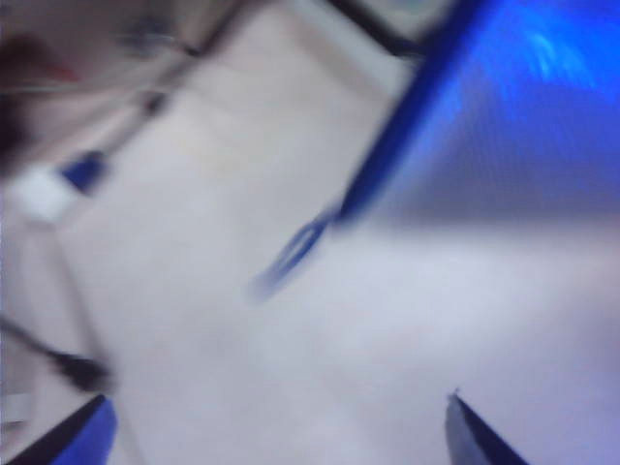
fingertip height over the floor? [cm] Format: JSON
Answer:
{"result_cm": 20.8}
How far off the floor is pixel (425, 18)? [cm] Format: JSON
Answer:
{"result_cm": 6.2}
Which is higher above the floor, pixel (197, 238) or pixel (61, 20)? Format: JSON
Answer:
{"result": "pixel (61, 20)"}
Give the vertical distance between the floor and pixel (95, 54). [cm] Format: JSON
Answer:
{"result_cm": 2.7}
